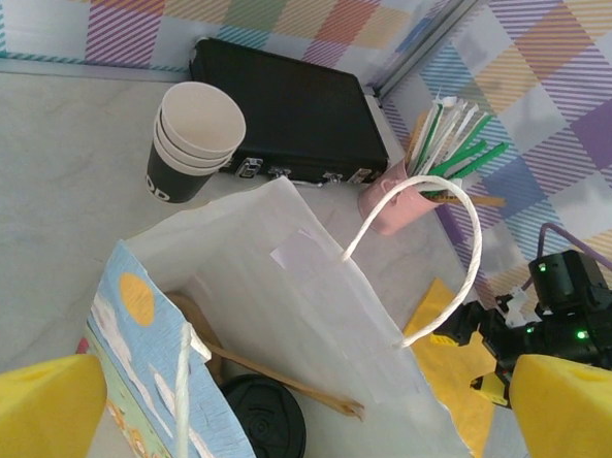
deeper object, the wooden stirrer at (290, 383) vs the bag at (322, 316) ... the wooden stirrer
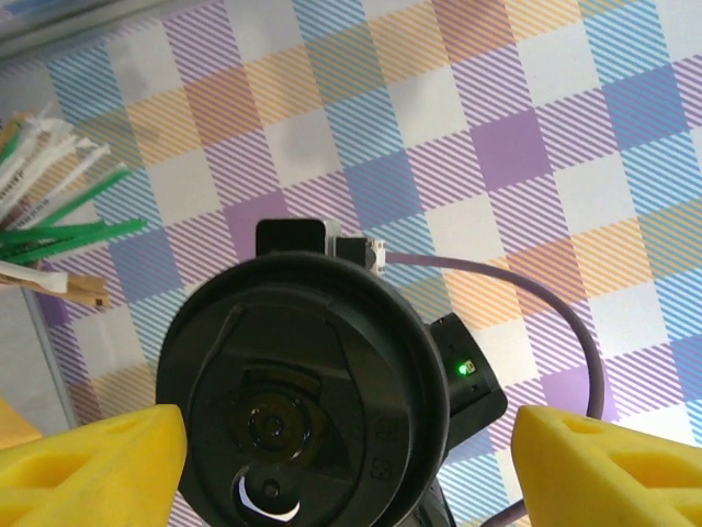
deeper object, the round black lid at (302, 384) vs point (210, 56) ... point (210, 56)
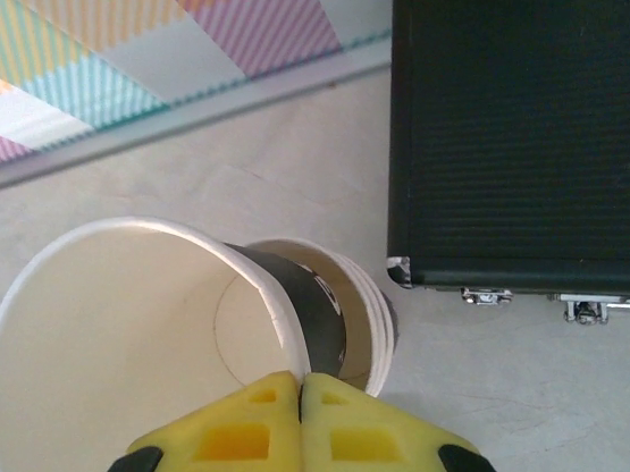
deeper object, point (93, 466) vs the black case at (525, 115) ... the black case at (525, 115)
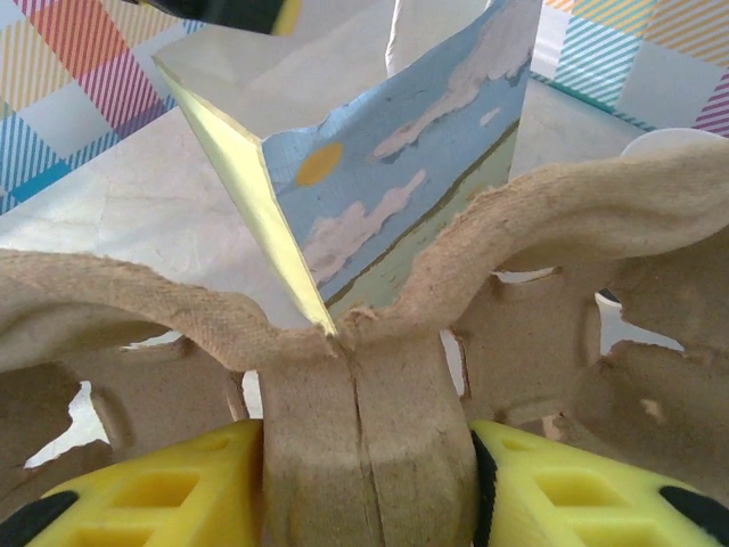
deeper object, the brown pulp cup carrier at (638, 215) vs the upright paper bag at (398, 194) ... the upright paper bag
